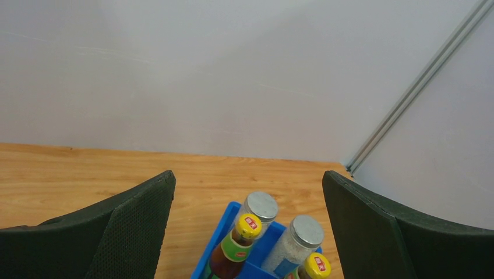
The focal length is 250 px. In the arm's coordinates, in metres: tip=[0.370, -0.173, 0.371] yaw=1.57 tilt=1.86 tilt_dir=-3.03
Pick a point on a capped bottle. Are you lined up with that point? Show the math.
Capped bottle: at (247, 228)
Spot straight below the gripper: below the picture
Offset right in the picture ≈ 0.052 m
Offset up in the picture ≈ 0.093 m
Picture right, in the arm's axes = (cos(yaw), sin(yaw)) = (cos(1.57), sin(1.57)) = (0.001, 1.000)
Picture up, in the arm's axes = (-sin(yaw), cos(yaw)) = (-1.000, 0.001)
Move = offset right × picture right + offset up × picture up = 0.052 × (0.001, 1.000) + 0.093 × (-1.000, 0.001) = (-0.093, 0.052) m
New position = tip + move = (0.370, -0.173) + (-0.093, 0.052) = (0.277, -0.121) m
Length of the move = √((-0.093)² + 0.052²) = 0.107 m
Lined up (within 0.02 m)? 0.107 ≥ 0.02, so no
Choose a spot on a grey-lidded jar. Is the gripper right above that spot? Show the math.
Grey-lidded jar: at (261, 206)
Spot straight below the gripper: below the picture
Offset right in the picture ≈ 0.086 m
Offset up in the picture ≈ 0.174 m
Picture right, in the arm's axes = (cos(yaw), sin(yaw)) = (cos(1.57), sin(1.57)) = (0.001, 1.000)
Picture up, in the arm's axes = (-sin(yaw), cos(yaw)) = (-1.000, 0.001)
Move = offset right × picture right + offset up × picture up = 0.086 × (0.001, 1.000) + 0.174 × (-1.000, 0.001) = (-0.174, 0.086) m
New position = tip + move = (0.370, -0.173) + (-0.174, 0.086) = (0.196, -0.087) m
Length of the move = √((-0.174)² + 0.086²) = 0.194 m
Lined up (within 0.02 m)? 0.194 ≥ 0.02, so no
